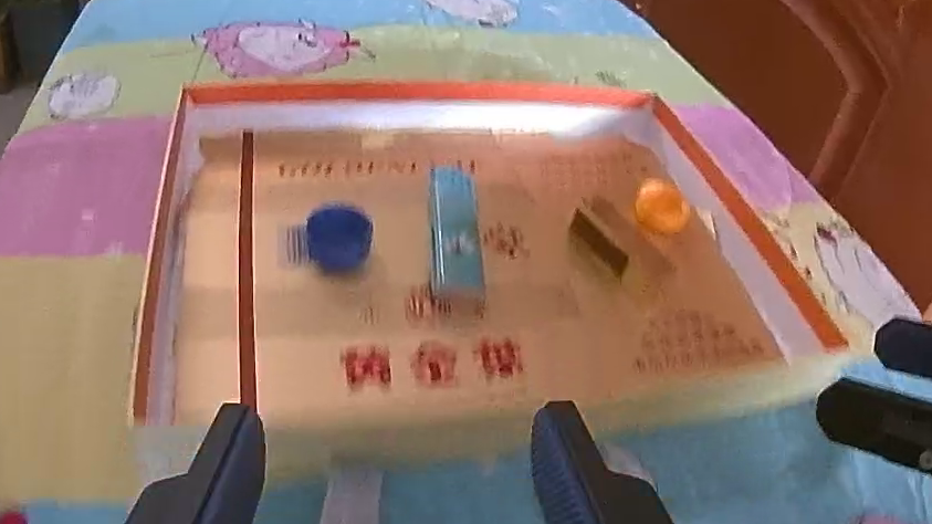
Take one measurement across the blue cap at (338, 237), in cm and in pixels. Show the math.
Physical span ~ 3.2 cm
Edges: (338, 203), (338, 272)
Span in the image = 272 - 203 = 69 px
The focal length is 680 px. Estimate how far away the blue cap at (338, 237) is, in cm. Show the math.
Depth = focal length * physical span / span in the image = 680 * 3.2 / 69 = 31.5 cm
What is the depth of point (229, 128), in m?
0.39
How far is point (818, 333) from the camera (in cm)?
27.9
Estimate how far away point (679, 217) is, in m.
0.35
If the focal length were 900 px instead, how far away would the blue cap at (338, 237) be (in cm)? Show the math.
Depth = focal length * physical span / span in the image = 900 * 3.2 / 69 = 41.7 cm
